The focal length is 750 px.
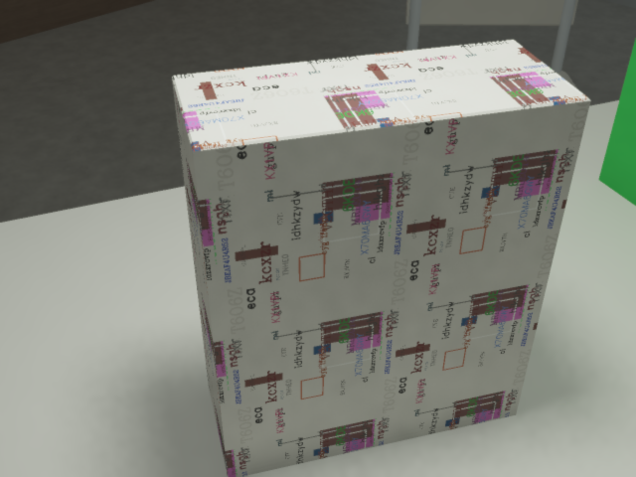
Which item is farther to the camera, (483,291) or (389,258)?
(483,291)

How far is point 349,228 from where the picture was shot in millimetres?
299

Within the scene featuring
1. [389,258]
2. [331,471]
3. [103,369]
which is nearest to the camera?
[389,258]

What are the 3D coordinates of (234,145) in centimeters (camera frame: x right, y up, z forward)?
(-2.9, 3.3, 26.4)

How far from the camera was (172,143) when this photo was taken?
8.463ft

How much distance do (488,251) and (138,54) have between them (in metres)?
3.11

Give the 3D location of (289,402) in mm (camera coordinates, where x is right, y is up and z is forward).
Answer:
(-13, -76, 349)

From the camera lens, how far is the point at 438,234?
313mm

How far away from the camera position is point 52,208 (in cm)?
225.6

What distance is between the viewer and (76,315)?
46.7cm

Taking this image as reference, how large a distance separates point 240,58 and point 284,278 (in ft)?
9.83

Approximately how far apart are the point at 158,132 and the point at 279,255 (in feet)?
8.00

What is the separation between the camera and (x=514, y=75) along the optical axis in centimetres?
31.2

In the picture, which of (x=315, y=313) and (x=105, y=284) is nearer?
(x=315, y=313)

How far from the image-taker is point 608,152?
0.58 metres

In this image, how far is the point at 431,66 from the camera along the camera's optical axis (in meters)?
0.32

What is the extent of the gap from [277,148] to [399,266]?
0.08 m

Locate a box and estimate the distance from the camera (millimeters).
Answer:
[372, 241], 306 millimeters
